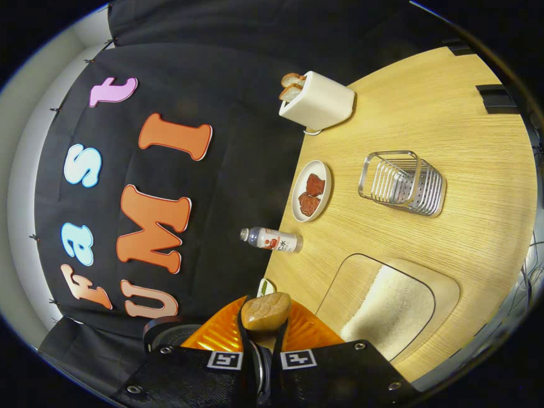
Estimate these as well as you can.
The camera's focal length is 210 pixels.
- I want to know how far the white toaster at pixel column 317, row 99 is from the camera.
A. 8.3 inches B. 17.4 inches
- B
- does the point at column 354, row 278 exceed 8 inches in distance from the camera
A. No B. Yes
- B
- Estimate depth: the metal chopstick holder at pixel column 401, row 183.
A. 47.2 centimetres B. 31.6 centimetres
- B
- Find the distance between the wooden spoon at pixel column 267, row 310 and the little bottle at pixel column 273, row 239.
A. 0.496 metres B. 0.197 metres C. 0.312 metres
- A
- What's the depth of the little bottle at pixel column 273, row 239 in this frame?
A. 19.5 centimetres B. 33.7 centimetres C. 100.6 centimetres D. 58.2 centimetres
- D
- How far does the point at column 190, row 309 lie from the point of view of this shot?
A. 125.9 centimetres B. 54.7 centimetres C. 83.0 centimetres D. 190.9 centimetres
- C
